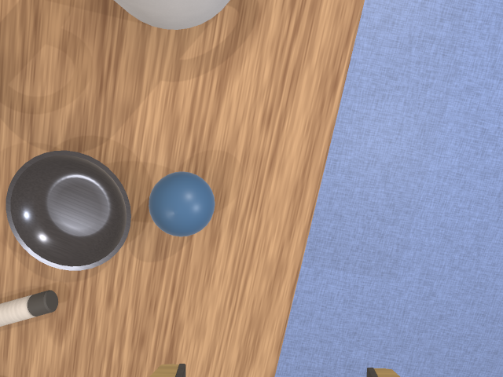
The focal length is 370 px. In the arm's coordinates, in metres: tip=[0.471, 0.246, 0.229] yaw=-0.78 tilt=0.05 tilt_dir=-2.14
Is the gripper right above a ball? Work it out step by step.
Ball: at (182, 203)
Going straight down, the gripper lands at: (261, 238)
Error right in the picture ≈ -0.049 m
Error up in the picture ≈ 0.035 m
Picture right, in the arm's axes = (cos(yaw), sin(yaw)) = (cos(-0.78), sin(-0.78)) = (0.711, -0.703)
Picture up, in the arm's axes = (-sin(yaw), cos(yaw)) = (0.703, 0.711)
Move = error right × picture right + error up × picture up = -0.049 × (0.711, -0.703) + 0.035 × (0.703, 0.711) = (-0.010, 0.059) m
Goal = tip + move = (0.471, 0.246) + (-0.010, 0.059) = (0.461, 0.305) m
Distance to move = √((-0.010)² + 0.059²) = 0.060 m
Lined up (within 0.02 m)? 0.060 ≥ 0.02, so no
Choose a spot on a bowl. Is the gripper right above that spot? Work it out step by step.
Bowl: at (68, 210)
Going straight down, the gripper lands at: (261, 238)
Error right in the picture ≈ -0.134 m
Error up in the picture ≈ 0.018 m
Picture right, in the arm's axes = (cos(yaw), sin(yaw)) = (cos(-0.78), sin(-0.78)) = (0.711, -0.703)
Picture up, in the arm's axes = (-sin(yaw), cos(yaw)) = (0.703, 0.711)
Move = error right × picture right + error up × picture up = -0.134 × (0.711, -0.703) + 0.018 × (0.703, 0.711) = (-0.083, 0.107) m
Goal = tip + move = (0.471, 0.246) + (-0.083, 0.107) = (0.388, 0.353) m
Distance to move = √((-0.083)² + 0.107²) = 0.135 m
Lined up (within 0.02 m)? 0.135 ≥ 0.02, so no
